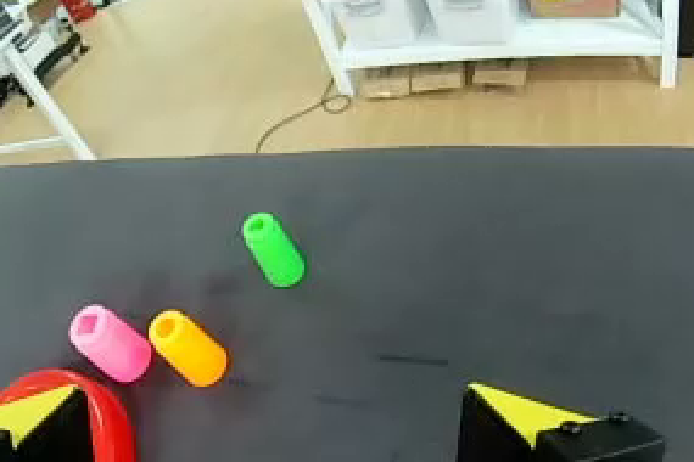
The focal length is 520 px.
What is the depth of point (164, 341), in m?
0.302
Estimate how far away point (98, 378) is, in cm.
37.1
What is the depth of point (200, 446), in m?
0.302
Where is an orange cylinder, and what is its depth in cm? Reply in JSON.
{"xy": [178, 339], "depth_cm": 30.3}
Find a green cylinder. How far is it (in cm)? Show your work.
Pixel: (276, 254)
Edges: (252, 214), (293, 283)
Span in pixels = sqrt((293 - 252)^2 + (283 - 214)^2) = 80 px
True span ≈ 5.7 cm
Depth = focal length * true span / span in pixels = 520 * 5.7 / 80 = 37.0 cm
